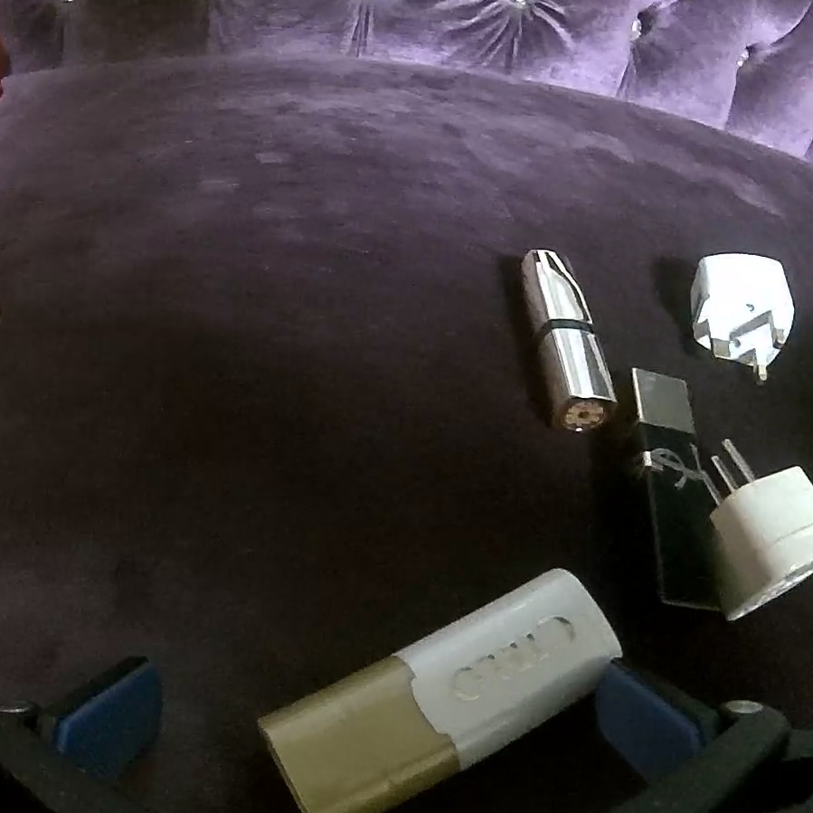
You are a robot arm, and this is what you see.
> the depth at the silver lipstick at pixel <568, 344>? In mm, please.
Looks like 200 mm.
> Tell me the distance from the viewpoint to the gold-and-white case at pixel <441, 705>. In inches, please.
I'd estimate 5.3 in.
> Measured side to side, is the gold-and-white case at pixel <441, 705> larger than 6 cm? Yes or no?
no
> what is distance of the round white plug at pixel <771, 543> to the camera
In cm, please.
It's 15.5 cm away.
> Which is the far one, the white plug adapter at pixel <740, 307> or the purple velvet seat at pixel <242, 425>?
The white plug adapter.
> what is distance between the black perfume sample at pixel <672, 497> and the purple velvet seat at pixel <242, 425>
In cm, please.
It's about 11.9 cm.
